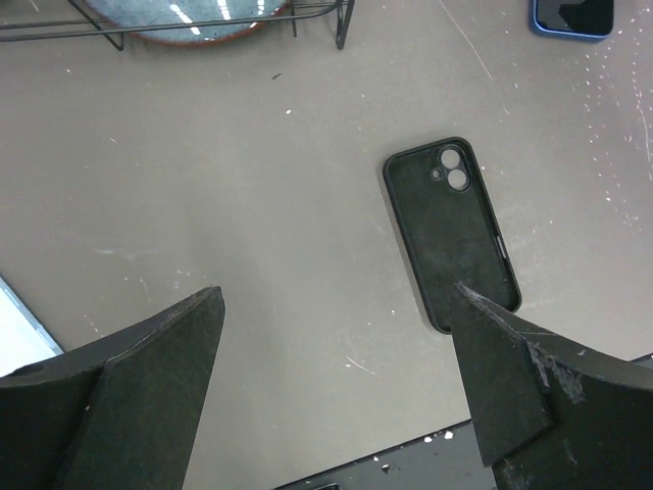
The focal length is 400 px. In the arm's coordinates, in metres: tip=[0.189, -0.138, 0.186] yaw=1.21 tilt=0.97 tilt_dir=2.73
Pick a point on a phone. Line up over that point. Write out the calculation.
Phone: pixel (576, 19)
Where the gripper would land: (323, 290)
Error right in the image: about 0.217 m
Error up in the image: about 0.227 m
Image right, in the arm's axes = (cos(yaw), sin(yaw)) = (cos(1.21), sin(1.21)) = (0.353, 0.936)
Image up, in the arm's axes = (-sin(yaw), cos(yaw)) = (-0.936, 0.353)
Move = error right * image right + error up * image up = 0.217 * (0.353, 0.936) + 0.227 * (-0.936, 0.353) = (-0.136, 0.283) m
Goal = tip + move = (0.189, -0.138) + (-0.136, 0.283) = (0.053, 0.145) m
Distance to move = sqrt((-0.136)^2 + 0.283^2) = 0.314 m
Lined up before the move (within 0.02 m)? 0.314 >= 0.02, so no
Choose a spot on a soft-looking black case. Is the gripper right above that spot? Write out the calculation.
Soft-looking black case: pixel (447, 225)
Where the gripper would land: (323, 290)
Error right in the image: about 0.102 m
Error up in the image: about 0.052 m
Image right, in the arm's axes = (cos(yaw), sin(yaw)) = (cos(1.21), sin(1.21)) = (0.353, 0.936)
Image up, in the arm's axes = (-sin(yaw), cos(yaw)) = (-0.936, 0.353)
Move = error right * image right + error up * image up = 0.102 * (0.353, 0.936) + 0.052 * (-0.936, 0.353) = (-0.013, 0.114) m
Goal = tip + move = (0.189, -0.138) + (-0.013, 0.114) = (0.176, -0.024) m
Distance to move = sqrt((-0.013)^2 + 0.114^2) = 0.115 m
Lined up (within 0.02 m)? 0.115 >= 0.02, so no
